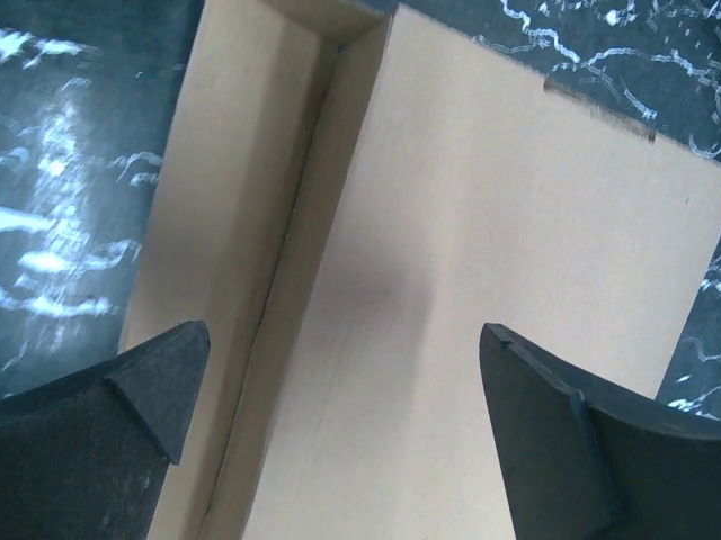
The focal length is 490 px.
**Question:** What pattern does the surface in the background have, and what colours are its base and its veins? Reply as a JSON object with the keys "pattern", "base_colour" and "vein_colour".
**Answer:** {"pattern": "marbled", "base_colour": "dark", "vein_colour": "white"}

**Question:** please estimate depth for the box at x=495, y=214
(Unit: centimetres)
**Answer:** approximately 17.9 cm

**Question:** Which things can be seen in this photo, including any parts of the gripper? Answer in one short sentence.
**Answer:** A brown cardboard box, a dark marbled surface and two dark gripper fingers are in view.

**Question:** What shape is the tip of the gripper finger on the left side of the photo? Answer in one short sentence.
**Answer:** It is a wedge that narrows to a blunt tip.

